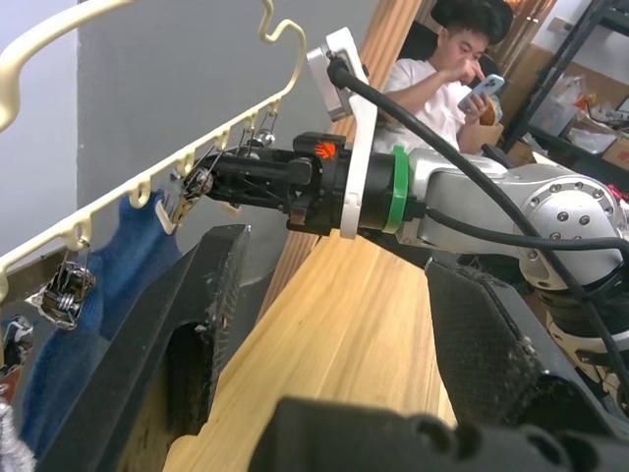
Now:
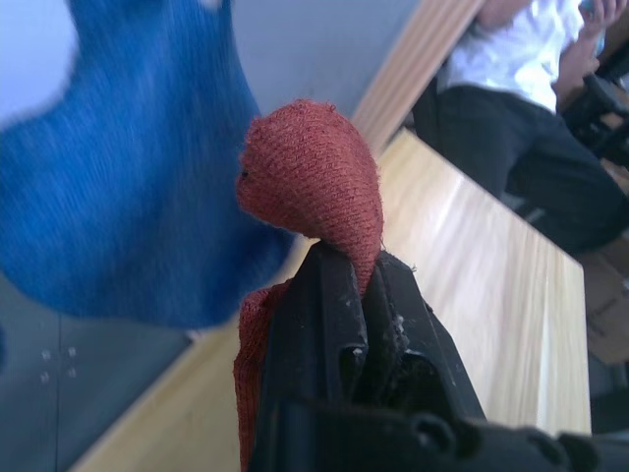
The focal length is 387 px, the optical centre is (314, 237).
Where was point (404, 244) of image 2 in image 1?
[342, 304]
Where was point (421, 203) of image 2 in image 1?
[351, 274]
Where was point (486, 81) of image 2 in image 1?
hidden
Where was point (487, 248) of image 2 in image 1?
[400, 297]
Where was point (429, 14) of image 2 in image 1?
hidden
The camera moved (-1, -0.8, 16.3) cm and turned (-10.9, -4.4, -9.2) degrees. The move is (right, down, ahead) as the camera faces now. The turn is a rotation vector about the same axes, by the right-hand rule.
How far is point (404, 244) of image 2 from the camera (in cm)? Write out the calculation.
Match in image 1: (342, 304)
Lens distortion: small
With the camera's turn undone = (342, 304) rotated by (10.9, 4.4, 9.2) degrees = (366, 236)
Parallax in x = 366 - 404 = -38 px
Pixels from centre = 366 - 314 = 52 px
Depth = (focal length * move right - pixels from centre * move ahead) / parallax = (387 * (-1) - 52 * 16.3) / (-38) = (-387 - 847.6) / (-38) = -1234.6 / (-38) = 32.5 cm
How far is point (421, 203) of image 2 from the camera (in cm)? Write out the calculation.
Match in image 1: (351, 274)
Lens distortion: small
With the camera's turn undone = (351, 274) rotated by (10.9, 4.4, 9.2) degrees = (381, 208)
Parallax in x = 381 - 421 = -40 px
Pixels from centre = 381 - 314 = 67 px
Depth = (focal length * move right - pixels from centre * move ahead) / parallax = (387 * (-1) - 67 * 16.3) / (-40) = (-387 - 1092.1) / (-40) = -1479.1 / (-40) = 37.0 cm
